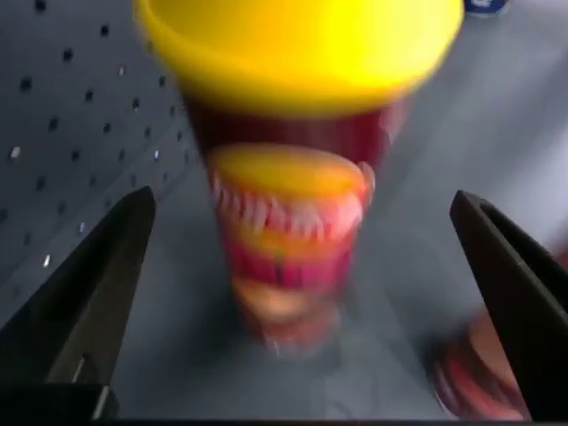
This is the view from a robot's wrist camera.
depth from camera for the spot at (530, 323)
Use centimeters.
8.6cm
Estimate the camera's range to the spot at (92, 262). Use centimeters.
9.3cm
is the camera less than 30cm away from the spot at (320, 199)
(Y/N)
Y
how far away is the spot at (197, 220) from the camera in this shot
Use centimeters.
30.6cm
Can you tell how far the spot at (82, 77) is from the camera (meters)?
0.230m
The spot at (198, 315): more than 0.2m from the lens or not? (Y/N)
Y
